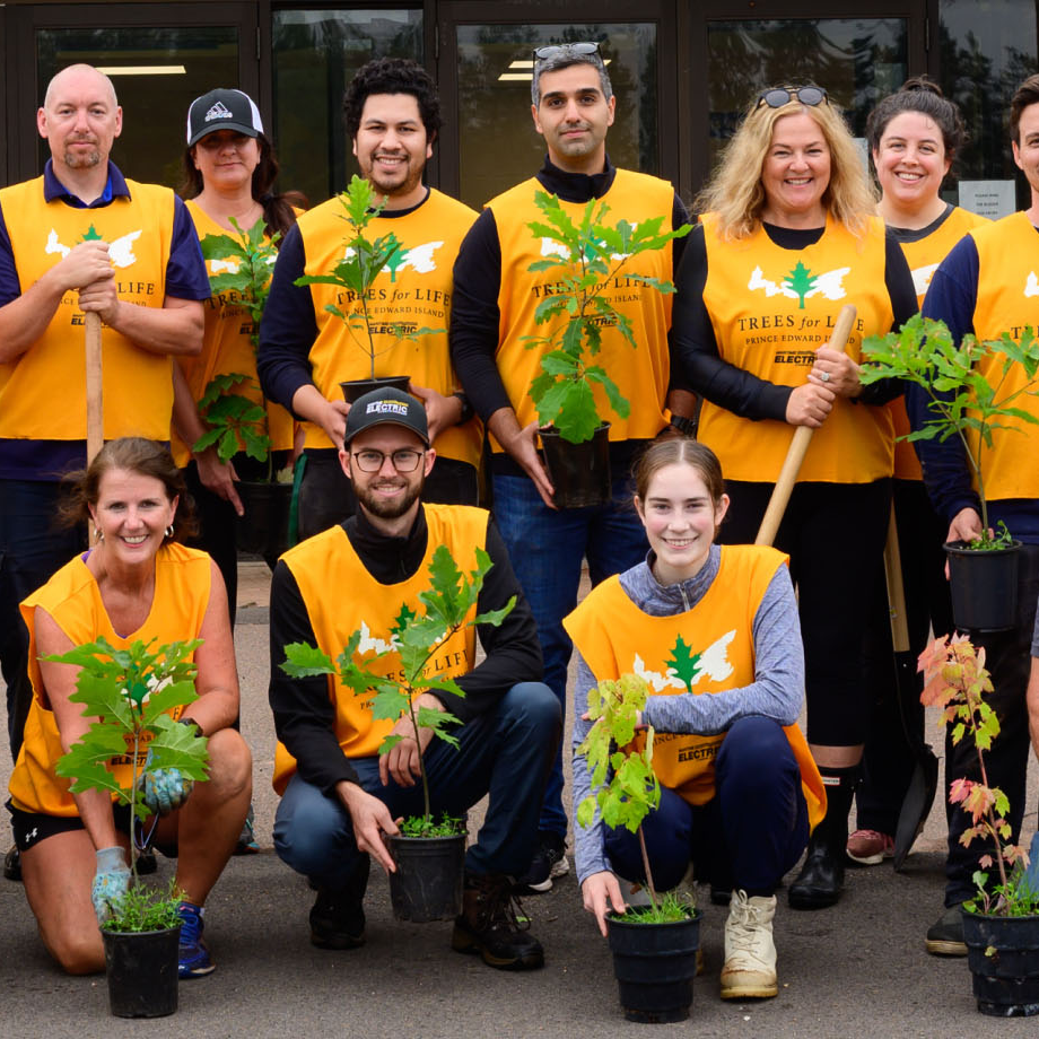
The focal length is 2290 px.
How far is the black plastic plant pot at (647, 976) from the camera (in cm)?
437.9
